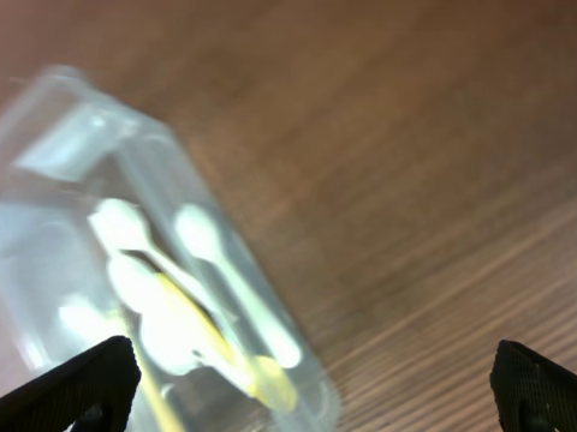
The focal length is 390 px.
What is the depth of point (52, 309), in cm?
37.3
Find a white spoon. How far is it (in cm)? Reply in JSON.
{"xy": [195, 223], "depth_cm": 32.5}
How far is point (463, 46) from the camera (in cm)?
27.8
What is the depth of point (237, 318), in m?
0.32
